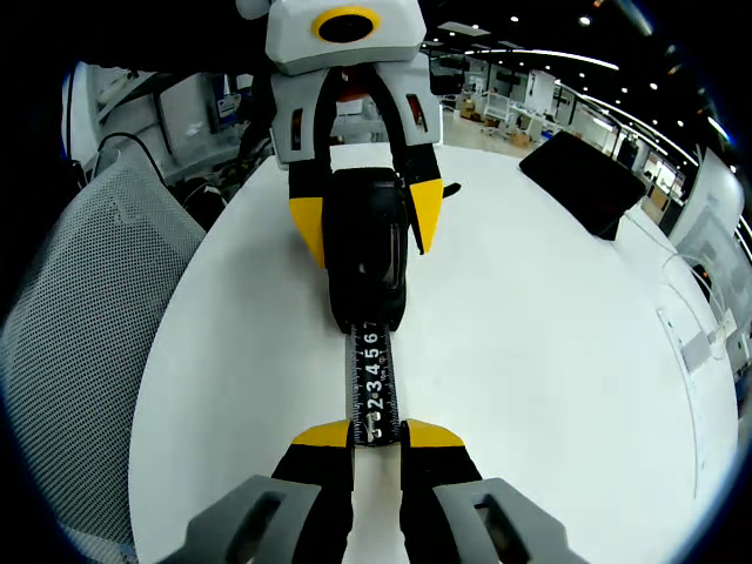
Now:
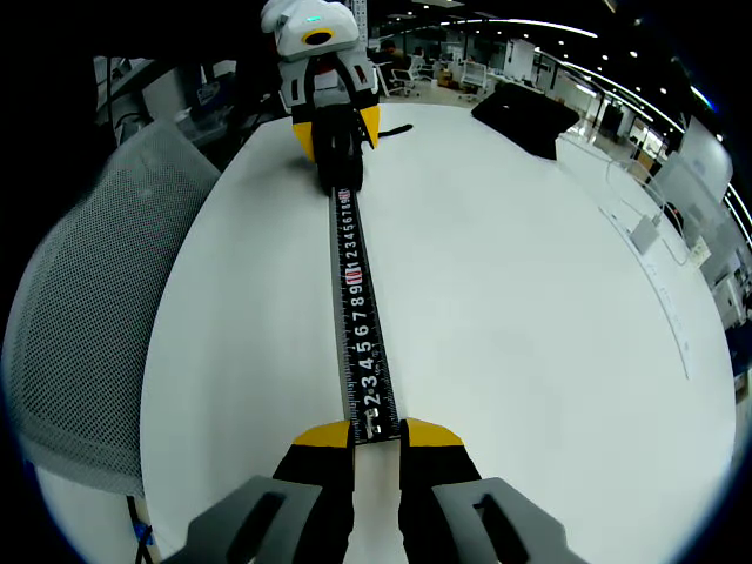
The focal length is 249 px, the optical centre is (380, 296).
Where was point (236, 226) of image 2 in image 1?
[213, 355]
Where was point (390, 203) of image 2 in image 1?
[439, 363]
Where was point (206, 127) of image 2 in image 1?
[224, 142]
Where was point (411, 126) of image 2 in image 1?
[460, 185]
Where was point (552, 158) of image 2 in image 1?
[612, 238]
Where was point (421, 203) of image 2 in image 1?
[482, 363]
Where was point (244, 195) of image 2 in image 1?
[226, 293]
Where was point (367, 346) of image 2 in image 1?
moved
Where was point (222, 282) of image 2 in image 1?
[202, 453]
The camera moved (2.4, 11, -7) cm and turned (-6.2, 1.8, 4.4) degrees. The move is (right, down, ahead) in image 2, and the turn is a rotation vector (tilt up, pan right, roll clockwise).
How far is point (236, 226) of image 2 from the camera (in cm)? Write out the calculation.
In image 1: (213, 355)
Lens distortion: too large to triangulate
Depth by eye: about 22.0 cm
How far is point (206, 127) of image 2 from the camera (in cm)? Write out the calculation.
In image 1: (224, 142)
Lens distortion: too large to triangulate
Depth by eye: about 84.5 cm
